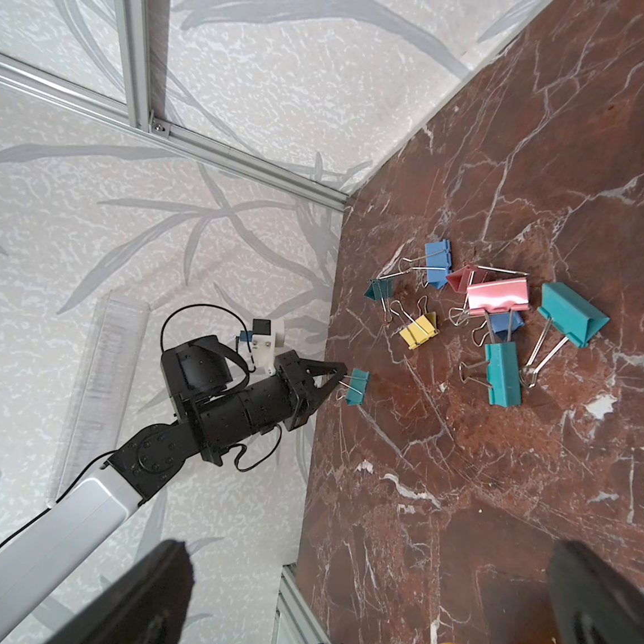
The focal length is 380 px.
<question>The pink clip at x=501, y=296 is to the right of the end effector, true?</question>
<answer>yep</answer>
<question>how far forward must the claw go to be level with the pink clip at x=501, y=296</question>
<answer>Approx. 25.2 centimetres.</answer>
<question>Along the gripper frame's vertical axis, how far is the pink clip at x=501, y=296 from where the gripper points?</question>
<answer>Down by 3.0 centimetres.</answer>
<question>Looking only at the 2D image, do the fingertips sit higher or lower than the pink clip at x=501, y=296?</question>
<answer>Lower.</answer>
